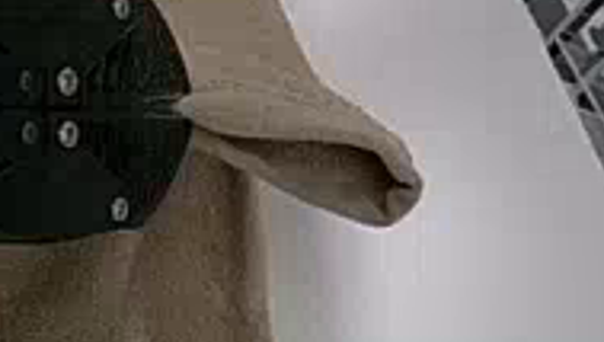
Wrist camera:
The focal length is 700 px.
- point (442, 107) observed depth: 54 cm
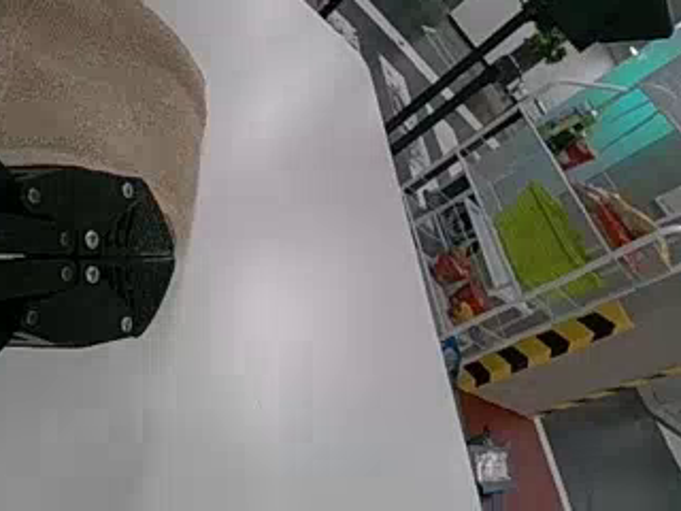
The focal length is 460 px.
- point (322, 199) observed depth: 48 cm
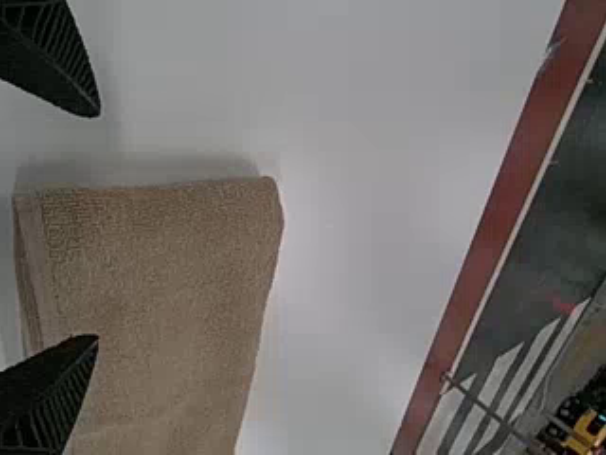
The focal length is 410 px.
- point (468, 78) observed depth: 41 cm
